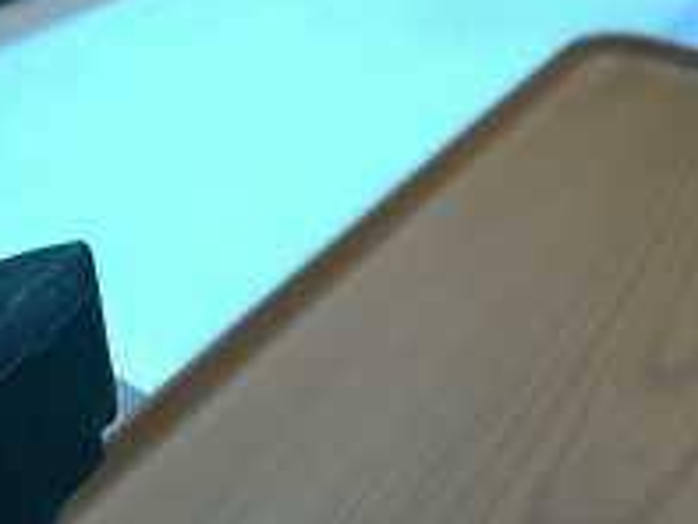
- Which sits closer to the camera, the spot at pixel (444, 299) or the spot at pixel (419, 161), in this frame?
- The spot at pixel (444, 299).
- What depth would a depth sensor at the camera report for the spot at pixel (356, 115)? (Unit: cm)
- 38.3cm.
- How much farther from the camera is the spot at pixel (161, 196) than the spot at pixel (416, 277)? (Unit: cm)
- 5.9cm.
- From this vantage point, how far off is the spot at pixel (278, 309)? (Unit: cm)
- 26.6cm.
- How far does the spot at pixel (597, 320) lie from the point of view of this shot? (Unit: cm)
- 26.0cm.
